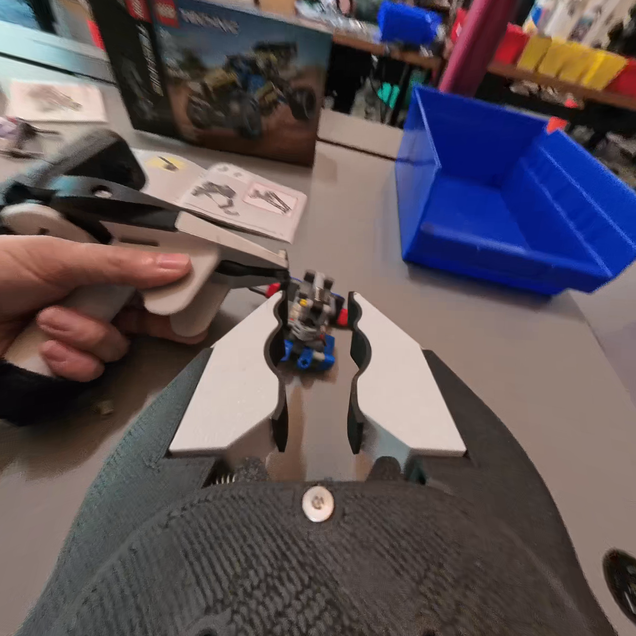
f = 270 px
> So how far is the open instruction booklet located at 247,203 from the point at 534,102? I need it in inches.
72.7 in
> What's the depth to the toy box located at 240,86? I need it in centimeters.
32.5 cm
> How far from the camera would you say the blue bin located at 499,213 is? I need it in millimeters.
414 mm
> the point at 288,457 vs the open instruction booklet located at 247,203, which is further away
the open instruction booklet located at 247,203
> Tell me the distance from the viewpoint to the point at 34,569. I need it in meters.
0.122 m
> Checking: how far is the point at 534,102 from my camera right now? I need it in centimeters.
135.7 cm
